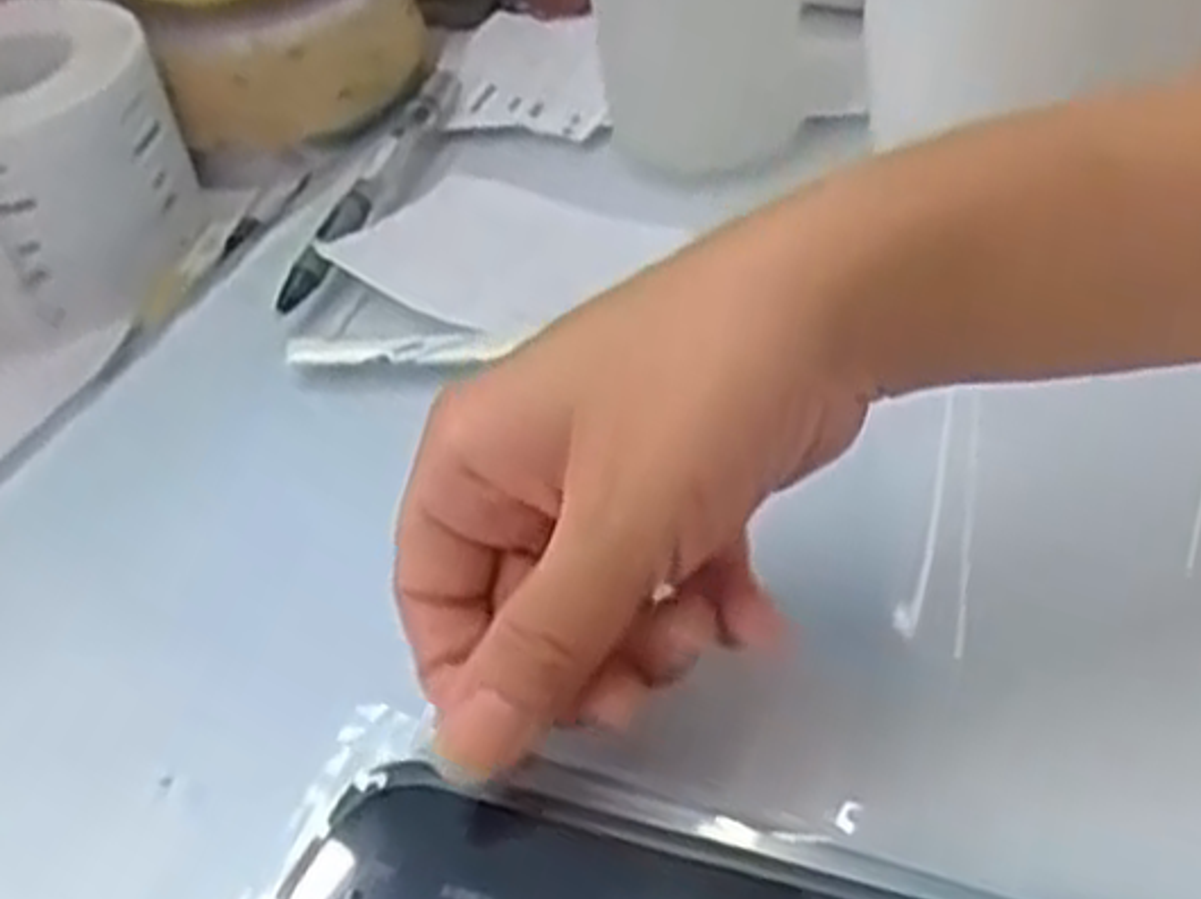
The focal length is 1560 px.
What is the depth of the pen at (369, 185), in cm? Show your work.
Opposite edges: (453, 74), (286, 317)
Real size across the line of sight ≈ 10.0 cm
Size in the image = sqrt((453 - 286)^2 + (317 - 74)^2) = 295 px
Depth = focal length * real size / size in the image = 1560 * 10.0 / 295 = 52.9 cm
